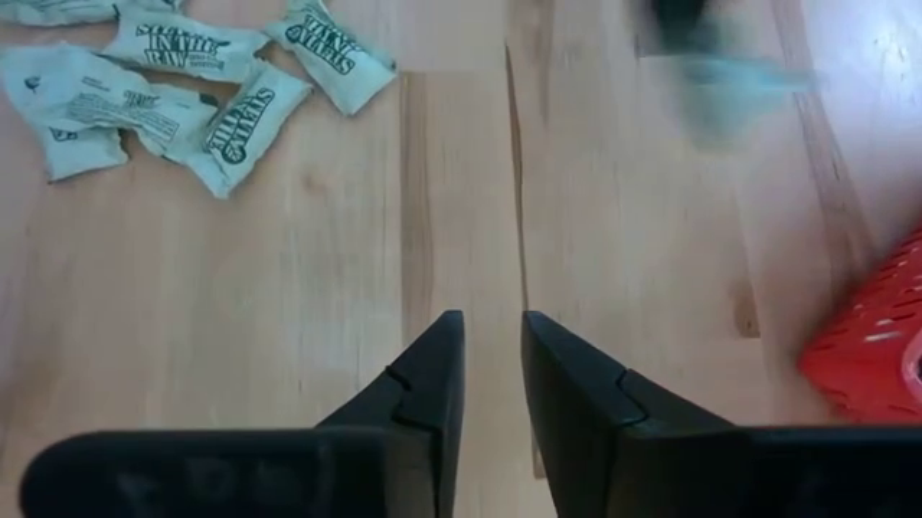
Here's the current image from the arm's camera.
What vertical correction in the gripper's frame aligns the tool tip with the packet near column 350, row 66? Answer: Up: 2.4 inches
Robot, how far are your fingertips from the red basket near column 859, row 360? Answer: 4.3 inches
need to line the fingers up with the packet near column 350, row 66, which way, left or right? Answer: Left
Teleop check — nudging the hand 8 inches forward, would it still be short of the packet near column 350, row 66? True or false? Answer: False
